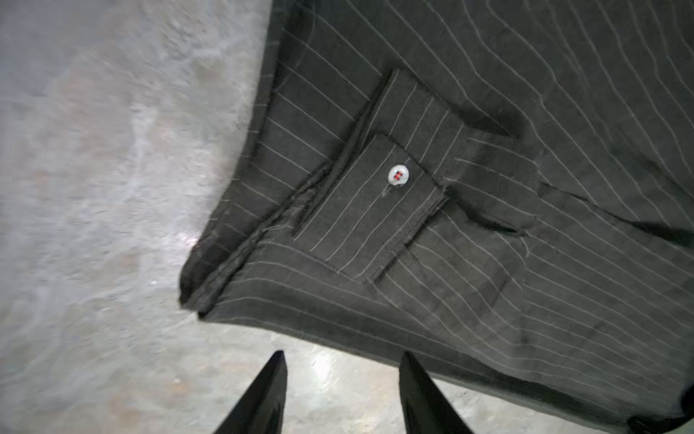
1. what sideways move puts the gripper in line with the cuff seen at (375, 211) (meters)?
About 0.022 m right, I think.
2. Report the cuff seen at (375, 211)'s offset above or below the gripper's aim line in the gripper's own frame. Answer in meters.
Move the gripper 0.027 m up.
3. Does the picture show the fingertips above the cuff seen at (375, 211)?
No.
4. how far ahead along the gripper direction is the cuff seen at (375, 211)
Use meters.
Roughly 0.074 m ahead of the tips.
